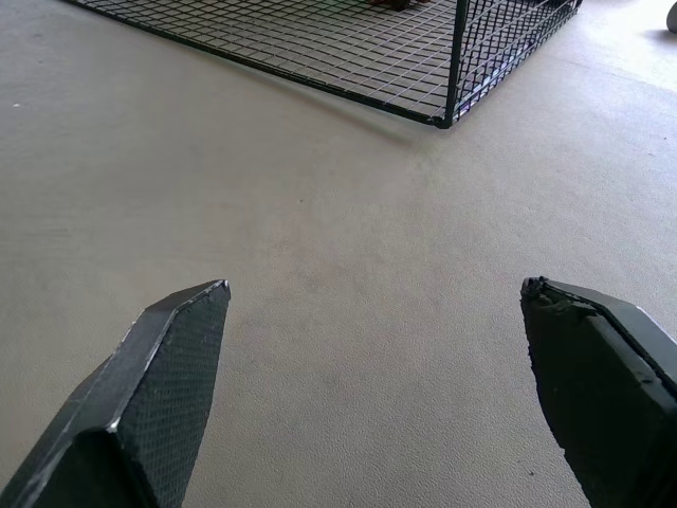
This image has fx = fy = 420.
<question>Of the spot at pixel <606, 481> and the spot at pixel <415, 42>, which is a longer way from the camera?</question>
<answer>It would be the spot at pixel <415, 42>.</answer>
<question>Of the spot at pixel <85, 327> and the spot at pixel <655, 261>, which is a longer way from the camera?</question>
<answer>It would be the spot at pixel <655, 261>.</answer>
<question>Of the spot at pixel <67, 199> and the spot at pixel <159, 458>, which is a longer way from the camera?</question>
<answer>It would be the spot at pixel <67, 199>.</answer>
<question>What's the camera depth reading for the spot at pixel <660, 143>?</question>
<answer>Close to 0.206m.</answer>
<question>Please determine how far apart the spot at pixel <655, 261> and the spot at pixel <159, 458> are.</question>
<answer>0.167m or so.</answer>
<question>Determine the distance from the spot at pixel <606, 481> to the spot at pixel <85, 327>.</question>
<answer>It comes to 0.133m.</answer>
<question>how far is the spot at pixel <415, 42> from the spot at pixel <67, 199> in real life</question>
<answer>The distance is about 0.242m.</answer>
